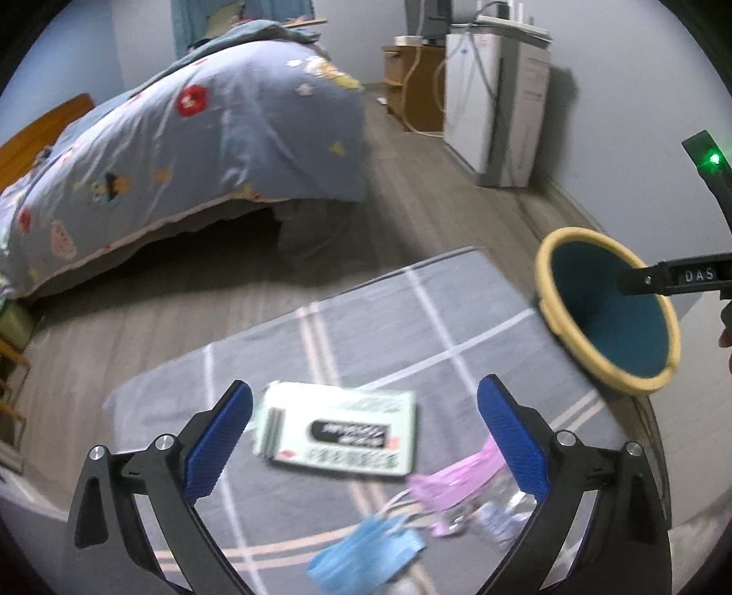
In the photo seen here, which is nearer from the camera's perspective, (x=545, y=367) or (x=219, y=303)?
(x=545, y=367)

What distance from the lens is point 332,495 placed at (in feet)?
0.620

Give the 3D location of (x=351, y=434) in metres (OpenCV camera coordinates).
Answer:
(-0.012, 0.109, 0.206)

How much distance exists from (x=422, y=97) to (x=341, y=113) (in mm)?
1035

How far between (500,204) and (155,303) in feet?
3.664

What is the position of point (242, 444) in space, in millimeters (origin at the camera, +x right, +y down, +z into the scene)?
(-114, 135, 217)

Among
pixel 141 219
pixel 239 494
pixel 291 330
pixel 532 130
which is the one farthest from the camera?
pixel 532 130

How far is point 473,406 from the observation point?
229 mm

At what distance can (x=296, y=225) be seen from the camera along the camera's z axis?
25.39 inches

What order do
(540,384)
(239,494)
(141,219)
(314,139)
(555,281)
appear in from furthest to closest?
(141,219)
(314,139)
(555,281)
(540,384)
(239,494)

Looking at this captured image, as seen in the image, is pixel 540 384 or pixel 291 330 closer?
pixel 540 384

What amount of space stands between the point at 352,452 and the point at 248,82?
2.005 ft

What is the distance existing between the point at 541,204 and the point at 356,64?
2586mm

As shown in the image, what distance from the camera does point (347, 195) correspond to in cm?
57.6

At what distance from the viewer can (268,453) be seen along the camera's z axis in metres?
0.196

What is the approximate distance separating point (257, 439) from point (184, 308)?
1.901 ft

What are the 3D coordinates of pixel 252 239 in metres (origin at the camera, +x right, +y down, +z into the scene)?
(-0.334, -0.172, 0.777)

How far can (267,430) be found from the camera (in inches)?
8.25

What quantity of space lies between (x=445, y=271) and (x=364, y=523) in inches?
10.91

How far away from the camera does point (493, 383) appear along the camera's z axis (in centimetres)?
9.5

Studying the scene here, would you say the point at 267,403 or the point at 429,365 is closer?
the point at 267,403

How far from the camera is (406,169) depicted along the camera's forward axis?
100.4cm

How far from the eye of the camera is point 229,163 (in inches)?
18.73
